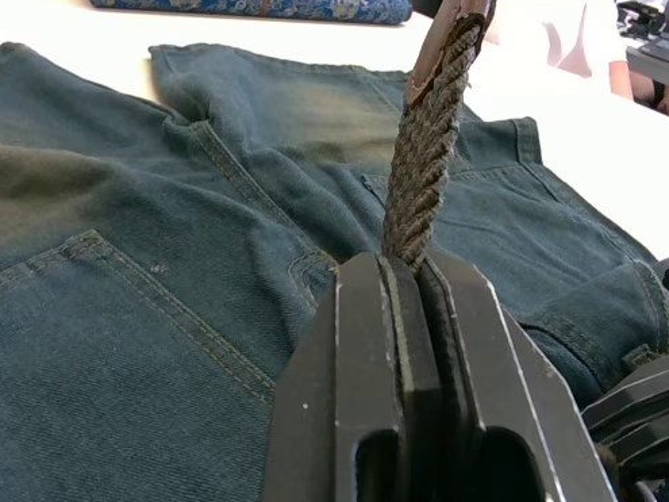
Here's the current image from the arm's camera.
<question>What distance is the spot at pixel 539,199 from the camera at? Roughly is fine.</question>
<answer>Looks like 38 centimeters.</answer>
<question>Relative to the camera, is the spot at pixel 142,315 farther off than the belt at 423,161? (Y/N)</question>
<answer>Y</answer>
<question>camera to the spot at pixel 88,66 distance pls
Roughly is fine.</question>
<answer>Around 42 centimeters.</answer>
<question>what depth is the spot at pixel 635,453 at
Roughly is fine.</question>
<answer>The depth is 16 centimeters.</answer>
<question>What depth would a depth sensor at the camera report for the spot at pixel 31,181? Roughly is fine.</question>
<answer>27 centimeters or so.</answer>
<question>Is the spot at pixel 668,56 or is the spot at pixel 23,402 the farther one from the camera?</question>
<answer>the spot at pixel 668,56</answer>
